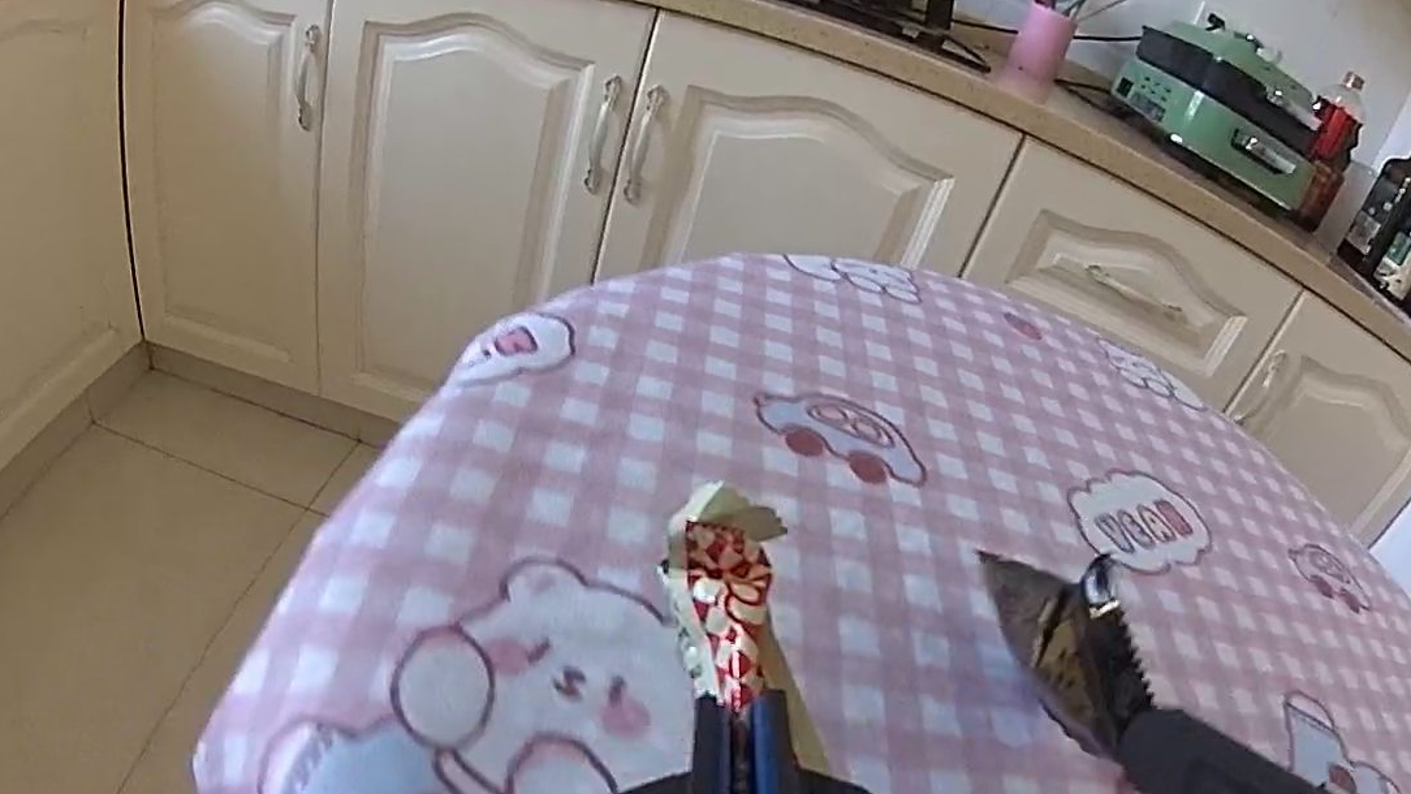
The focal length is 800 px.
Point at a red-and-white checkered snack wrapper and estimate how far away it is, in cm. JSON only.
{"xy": [713, 572], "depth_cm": 14.6}
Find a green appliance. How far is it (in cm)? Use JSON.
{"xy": [1205, 85], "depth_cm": 79.3}
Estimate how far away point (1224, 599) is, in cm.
31.3
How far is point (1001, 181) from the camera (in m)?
0.79
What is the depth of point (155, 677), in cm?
82.3
